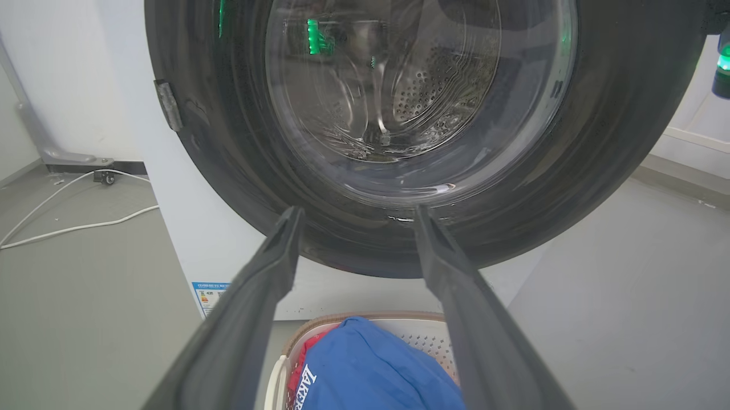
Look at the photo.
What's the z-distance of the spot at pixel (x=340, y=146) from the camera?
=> The camera is 38.5 centimetres from the spot at pixel (x=340, y=146).
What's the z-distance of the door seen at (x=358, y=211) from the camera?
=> The camera is 37.9 centimetres from the door seen at (x=358, y=211).
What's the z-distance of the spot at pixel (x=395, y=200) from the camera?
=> The camera is 39.6 centimetres from the spot at pixel (x=395, y=200).
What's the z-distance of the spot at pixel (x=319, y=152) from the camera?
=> The camera is 37.4 centimetres from the spot at pixel (x=319, y=152).
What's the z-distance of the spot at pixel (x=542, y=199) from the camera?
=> The camera is 35.6 centimetres from the spot at pixel (x=542, y=199).
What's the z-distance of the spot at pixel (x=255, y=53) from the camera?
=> The camera is 28.3 centimetres from the spot at pixel (x=255, y=53).
